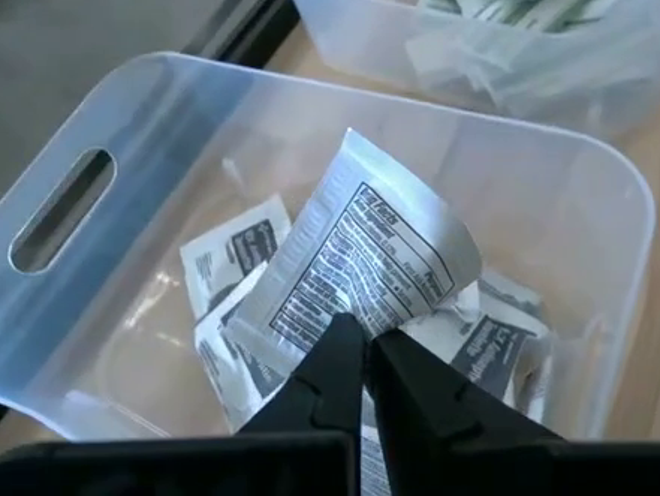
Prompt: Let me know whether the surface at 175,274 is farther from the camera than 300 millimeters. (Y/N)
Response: N

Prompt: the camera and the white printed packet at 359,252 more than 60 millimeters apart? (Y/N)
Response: Y

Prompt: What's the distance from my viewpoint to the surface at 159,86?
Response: That's 198 millimeters.

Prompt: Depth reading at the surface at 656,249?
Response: About 194 millimeters from the camera.

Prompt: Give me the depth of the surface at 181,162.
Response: Estimated at 251 millimeters.

